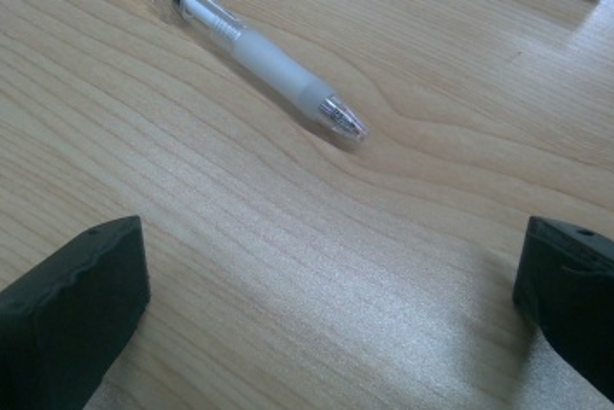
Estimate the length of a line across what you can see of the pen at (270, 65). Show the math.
Actual span ≈ 1.1 cm
Edge pixels: (260, 78), (282, 51)
Apparent span = √((282 − 260)² + (78 − 51)²) = 35 px
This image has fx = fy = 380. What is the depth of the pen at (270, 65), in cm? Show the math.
Depth = focal length × actual span ÷ apparent span = 380 × 1.1 ÷ 35 = 11.9 cm
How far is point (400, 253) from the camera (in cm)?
10.4
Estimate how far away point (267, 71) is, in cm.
12.3
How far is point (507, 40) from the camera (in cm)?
13.9
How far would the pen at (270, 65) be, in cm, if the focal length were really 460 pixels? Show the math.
Depth = focal length × actual span ÷ apparent span = 460 × 1.1 ÷ 35 = 14.5 cm
